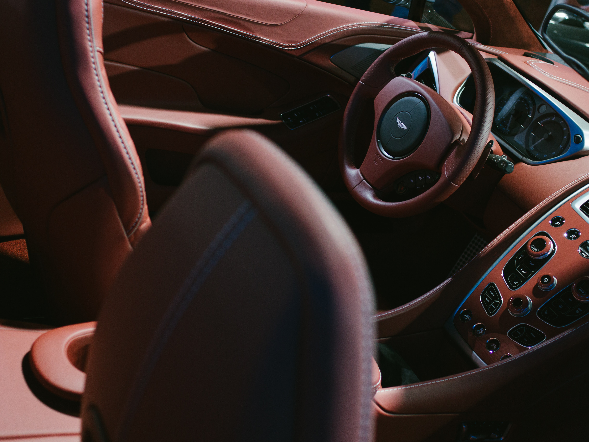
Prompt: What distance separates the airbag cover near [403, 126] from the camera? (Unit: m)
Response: 1.217

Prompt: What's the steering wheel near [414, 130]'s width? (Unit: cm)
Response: 38.6

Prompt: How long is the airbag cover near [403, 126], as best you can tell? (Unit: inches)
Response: 5.2

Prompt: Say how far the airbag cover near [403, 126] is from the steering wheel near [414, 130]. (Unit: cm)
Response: 3.0

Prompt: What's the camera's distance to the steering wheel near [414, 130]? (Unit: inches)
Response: 47.1

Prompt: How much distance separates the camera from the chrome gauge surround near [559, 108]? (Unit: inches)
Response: 48.3

